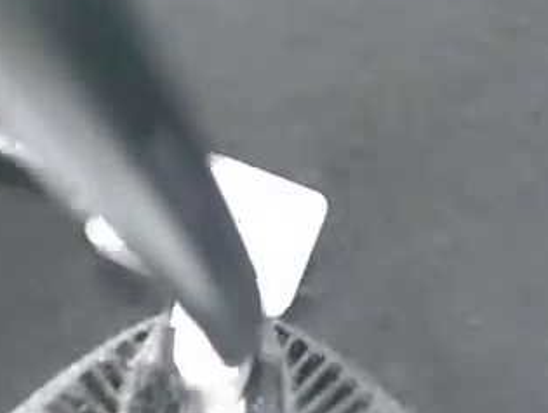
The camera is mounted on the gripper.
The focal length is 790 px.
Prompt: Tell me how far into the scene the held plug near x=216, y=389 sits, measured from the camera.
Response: around 12cm

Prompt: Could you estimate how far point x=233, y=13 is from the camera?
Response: around 21cm

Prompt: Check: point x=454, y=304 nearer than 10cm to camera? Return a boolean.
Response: false

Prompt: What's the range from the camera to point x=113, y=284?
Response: around 19cm

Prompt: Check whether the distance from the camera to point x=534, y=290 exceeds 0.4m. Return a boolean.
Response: false

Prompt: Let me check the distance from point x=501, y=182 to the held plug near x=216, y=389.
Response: around 12cm

